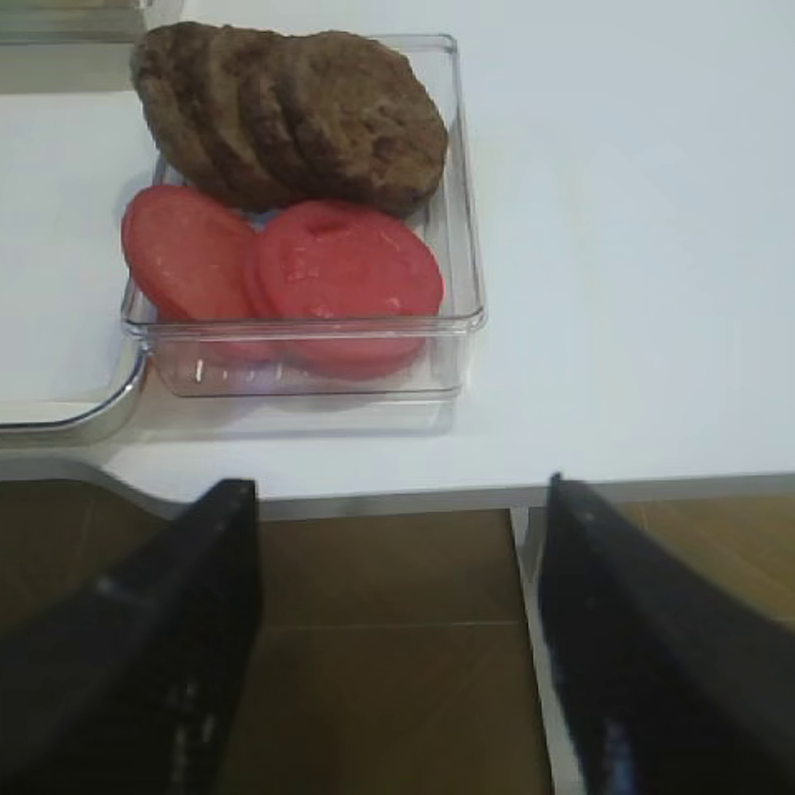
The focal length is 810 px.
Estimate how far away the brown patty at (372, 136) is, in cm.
35.6
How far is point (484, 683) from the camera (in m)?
1.052
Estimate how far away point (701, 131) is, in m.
0.437
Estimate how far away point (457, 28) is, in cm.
49.9
